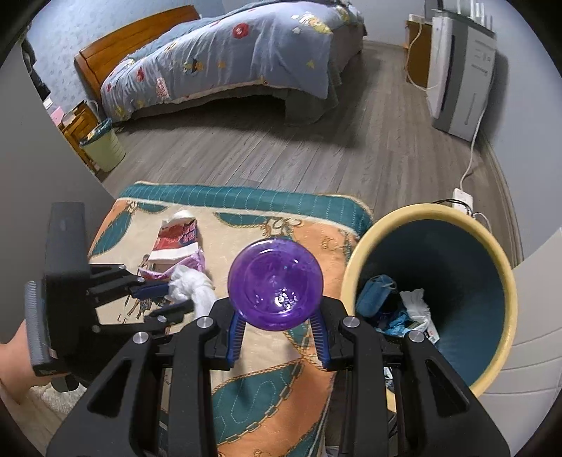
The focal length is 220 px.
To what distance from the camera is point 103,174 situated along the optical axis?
1043 mm

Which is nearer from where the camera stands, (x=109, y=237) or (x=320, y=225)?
(x=320, y=225)

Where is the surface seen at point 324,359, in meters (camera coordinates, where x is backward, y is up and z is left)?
(-0.066, -0.046, -0.016)

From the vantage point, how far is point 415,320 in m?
0.298

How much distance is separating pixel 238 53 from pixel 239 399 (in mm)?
1003

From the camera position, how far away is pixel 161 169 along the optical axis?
0.864m

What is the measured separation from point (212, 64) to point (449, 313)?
1.162m

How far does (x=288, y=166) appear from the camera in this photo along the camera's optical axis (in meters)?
0.712

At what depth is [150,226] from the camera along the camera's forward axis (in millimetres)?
347

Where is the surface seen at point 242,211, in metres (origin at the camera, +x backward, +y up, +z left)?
(-0.308, 0.027, 0.051)

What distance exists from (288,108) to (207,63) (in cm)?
44.3

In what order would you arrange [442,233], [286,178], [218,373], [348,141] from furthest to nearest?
[348,141] → [286,178] → [442,233] → [218,373]

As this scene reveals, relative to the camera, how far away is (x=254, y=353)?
8.15 inches

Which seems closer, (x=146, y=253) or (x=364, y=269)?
(x=364, y=269)

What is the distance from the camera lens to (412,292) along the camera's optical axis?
314mm

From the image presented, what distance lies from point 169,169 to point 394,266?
92.1 centimetres

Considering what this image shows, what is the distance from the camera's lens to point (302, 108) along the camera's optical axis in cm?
79.1

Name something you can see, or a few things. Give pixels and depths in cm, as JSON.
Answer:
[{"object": "purple bottle", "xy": [275, 283], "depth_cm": 7.7}, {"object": "yellow-rimmed bin", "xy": [355, 267], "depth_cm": 21.4}]
